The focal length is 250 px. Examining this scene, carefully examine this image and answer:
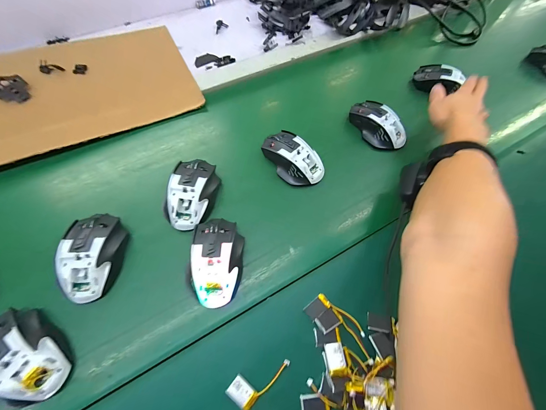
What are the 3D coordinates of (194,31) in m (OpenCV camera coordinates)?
(-0.187, -0.413, 0.585)

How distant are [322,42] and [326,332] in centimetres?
61.3

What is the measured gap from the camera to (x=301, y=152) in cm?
40.3

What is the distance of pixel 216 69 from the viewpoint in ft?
1.74

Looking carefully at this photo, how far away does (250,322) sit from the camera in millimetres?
320

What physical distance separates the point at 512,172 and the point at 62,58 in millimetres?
1055

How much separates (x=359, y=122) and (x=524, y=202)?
0.48m

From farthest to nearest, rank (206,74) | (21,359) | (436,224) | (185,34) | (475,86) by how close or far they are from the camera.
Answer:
(185,34)
(206,74)
(475,86)
(21,359)
(436,224)

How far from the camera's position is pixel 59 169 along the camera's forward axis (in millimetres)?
408

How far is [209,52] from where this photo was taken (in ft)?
1.81

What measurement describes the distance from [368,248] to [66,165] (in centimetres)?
50.5

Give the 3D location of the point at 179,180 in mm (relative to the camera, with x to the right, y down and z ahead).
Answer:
(-140, -37, 368)

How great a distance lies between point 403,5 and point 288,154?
1.871 ft

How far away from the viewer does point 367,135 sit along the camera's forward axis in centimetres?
46.7

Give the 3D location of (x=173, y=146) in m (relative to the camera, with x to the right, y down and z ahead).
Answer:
(-0.178, -0.104, 0.439)

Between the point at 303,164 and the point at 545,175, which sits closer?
the point at 303,164

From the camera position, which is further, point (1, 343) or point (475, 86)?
point (475, 86)

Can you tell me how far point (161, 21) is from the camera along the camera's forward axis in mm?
600

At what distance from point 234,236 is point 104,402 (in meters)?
0.23

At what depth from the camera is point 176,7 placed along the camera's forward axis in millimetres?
621

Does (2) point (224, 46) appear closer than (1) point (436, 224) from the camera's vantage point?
No

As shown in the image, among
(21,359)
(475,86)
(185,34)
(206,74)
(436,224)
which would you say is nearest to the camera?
(436,224)

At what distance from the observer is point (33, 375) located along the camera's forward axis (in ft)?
0.89
